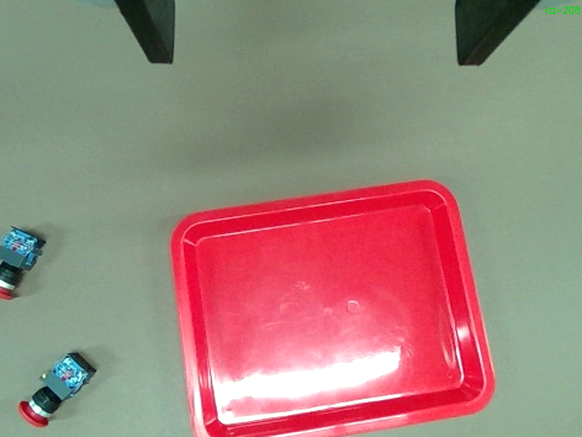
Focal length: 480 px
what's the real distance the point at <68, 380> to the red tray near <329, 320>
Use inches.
around 11.6 inches
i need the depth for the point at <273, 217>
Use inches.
around 21.8 inches
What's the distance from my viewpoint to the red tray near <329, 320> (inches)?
around 21.7 inches
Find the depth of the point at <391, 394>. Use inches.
around 21.1 inches
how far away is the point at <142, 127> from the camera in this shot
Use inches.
around 23.3 inches
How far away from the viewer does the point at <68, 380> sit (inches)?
around 19.9 inches
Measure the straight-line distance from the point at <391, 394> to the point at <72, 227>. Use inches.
around 16.6 inches
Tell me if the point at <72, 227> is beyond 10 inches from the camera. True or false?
true
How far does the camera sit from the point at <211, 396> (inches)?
around 20.7 inches
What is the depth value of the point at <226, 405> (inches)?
around 20.8 inches
